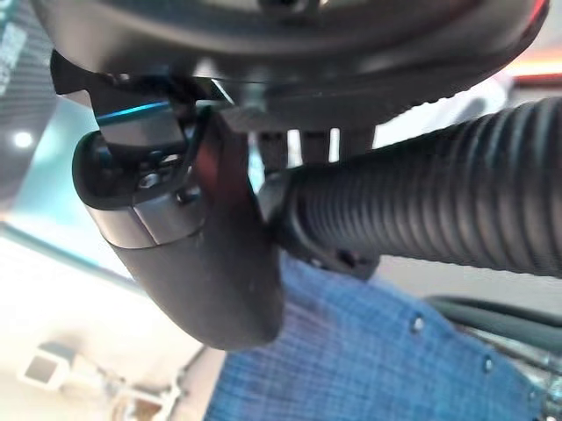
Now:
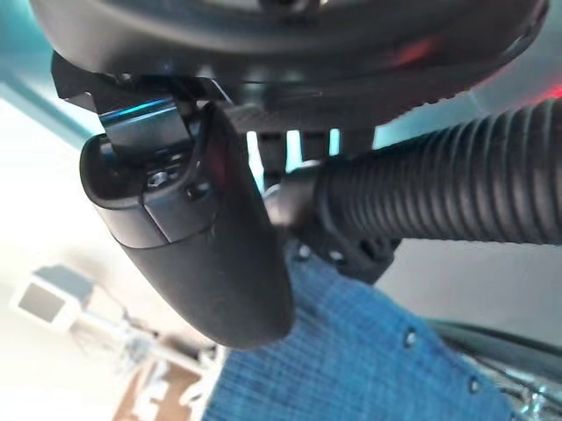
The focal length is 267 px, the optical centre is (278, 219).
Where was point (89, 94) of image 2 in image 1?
on the gripper
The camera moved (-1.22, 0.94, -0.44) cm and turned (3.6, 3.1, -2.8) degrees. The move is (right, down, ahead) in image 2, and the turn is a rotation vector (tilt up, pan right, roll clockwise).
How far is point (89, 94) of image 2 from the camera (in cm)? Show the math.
In image 1: it moves with the camera, so can't triangulate
Depth by eye ~ 5.3 cm
